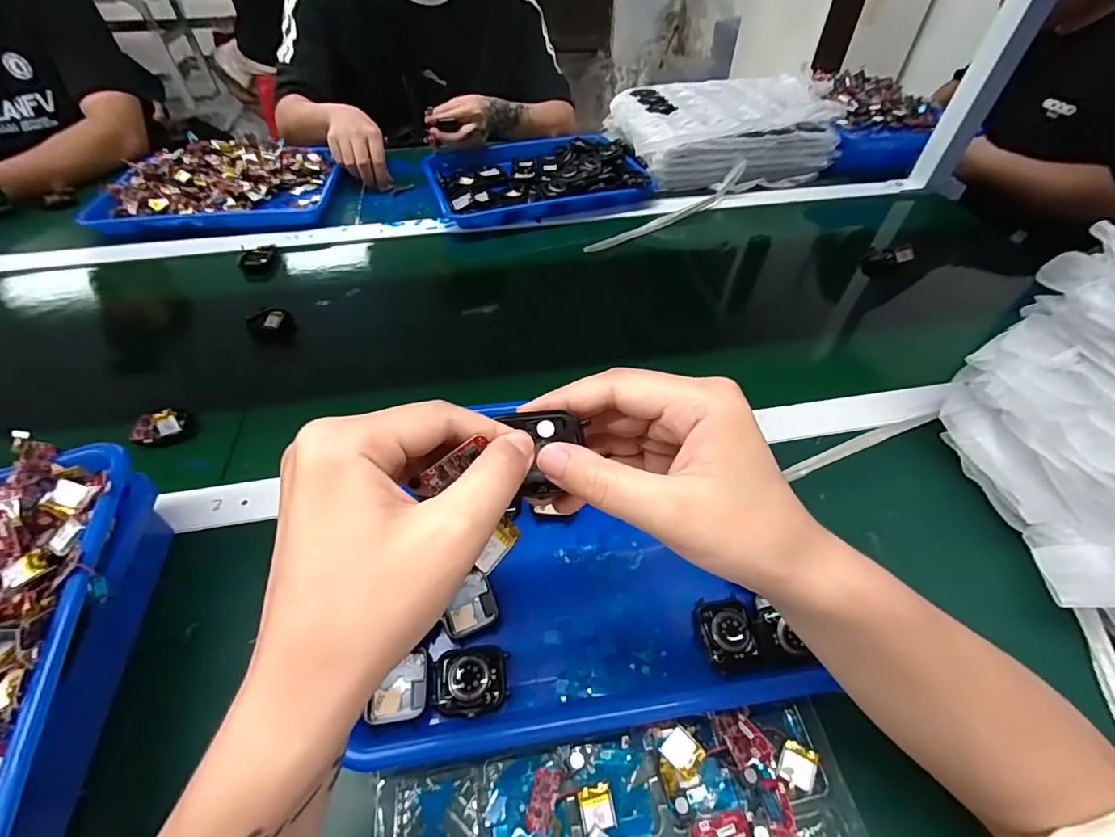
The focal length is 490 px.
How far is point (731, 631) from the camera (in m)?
0.31
